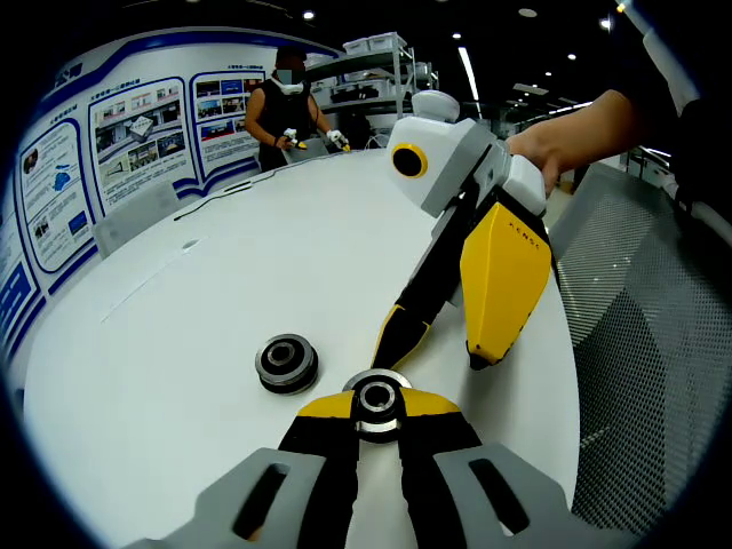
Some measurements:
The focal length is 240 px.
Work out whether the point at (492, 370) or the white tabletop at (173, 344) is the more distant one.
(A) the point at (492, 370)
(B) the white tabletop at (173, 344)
B

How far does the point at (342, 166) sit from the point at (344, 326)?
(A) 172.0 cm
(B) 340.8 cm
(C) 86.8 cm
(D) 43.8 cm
C

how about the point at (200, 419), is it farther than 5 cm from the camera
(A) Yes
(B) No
A

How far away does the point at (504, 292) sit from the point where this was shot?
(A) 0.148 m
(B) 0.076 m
B

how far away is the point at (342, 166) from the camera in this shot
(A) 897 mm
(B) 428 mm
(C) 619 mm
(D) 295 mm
A

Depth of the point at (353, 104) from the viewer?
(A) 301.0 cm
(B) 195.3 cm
B

